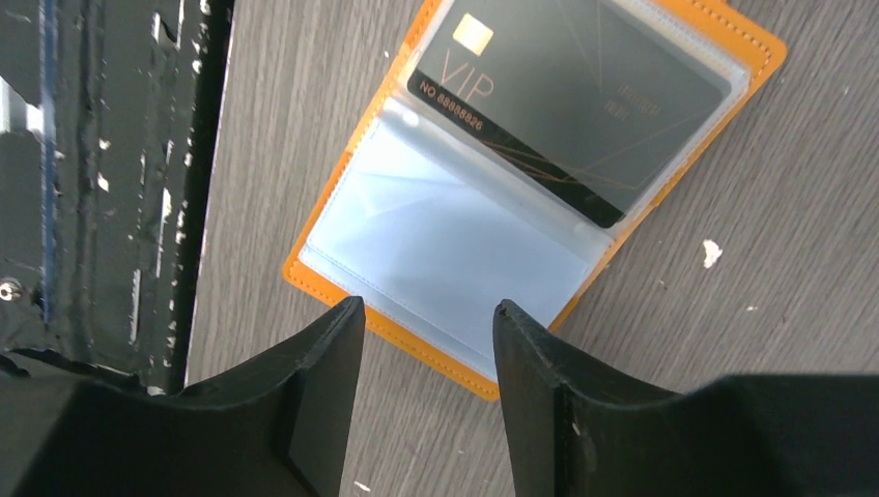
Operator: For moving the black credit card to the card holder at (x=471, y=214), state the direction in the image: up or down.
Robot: Down
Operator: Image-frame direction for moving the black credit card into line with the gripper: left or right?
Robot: Left
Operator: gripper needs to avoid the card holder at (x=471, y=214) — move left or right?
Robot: Left
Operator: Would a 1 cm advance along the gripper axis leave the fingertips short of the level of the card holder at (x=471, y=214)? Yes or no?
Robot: Yes
